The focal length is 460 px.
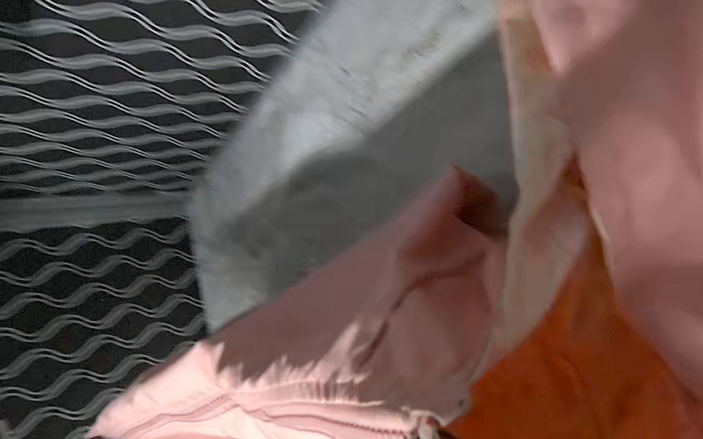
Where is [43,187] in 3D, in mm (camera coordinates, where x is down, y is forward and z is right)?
(-44, 797, -452)

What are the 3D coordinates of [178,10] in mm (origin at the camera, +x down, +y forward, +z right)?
(-193, 494, -163)

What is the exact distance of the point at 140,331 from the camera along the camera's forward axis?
85.6 centimetres

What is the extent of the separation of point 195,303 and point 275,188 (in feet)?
1.389

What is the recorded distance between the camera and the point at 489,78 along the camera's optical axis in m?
0.295

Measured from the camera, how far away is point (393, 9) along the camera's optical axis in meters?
0.370

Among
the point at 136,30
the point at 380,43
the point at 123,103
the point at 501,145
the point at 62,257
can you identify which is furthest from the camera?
the point at 62,257

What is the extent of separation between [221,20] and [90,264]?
0.522 m

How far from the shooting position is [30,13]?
1.563 feet

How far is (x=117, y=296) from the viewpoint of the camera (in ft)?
2.812

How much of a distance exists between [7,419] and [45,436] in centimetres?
5.2

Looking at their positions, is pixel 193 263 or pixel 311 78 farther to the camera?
pixel 193 263

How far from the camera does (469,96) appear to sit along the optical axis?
310mm

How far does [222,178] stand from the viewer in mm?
729

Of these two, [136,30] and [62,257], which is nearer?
[136,30]

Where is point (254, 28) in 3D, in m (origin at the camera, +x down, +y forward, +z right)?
(-0.194, 0.528, -0.098)

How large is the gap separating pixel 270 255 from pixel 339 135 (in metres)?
0.218

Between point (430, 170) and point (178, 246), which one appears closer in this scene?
point (430, 170)

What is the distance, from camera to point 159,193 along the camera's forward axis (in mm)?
905

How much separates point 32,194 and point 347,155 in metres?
0.606

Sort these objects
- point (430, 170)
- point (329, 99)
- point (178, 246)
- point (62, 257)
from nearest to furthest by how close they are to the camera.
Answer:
point (430, 170) < point (329, 99) < point (62, 257) < point (178, 246)

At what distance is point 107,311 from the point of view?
844mm

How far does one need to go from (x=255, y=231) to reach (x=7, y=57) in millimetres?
290
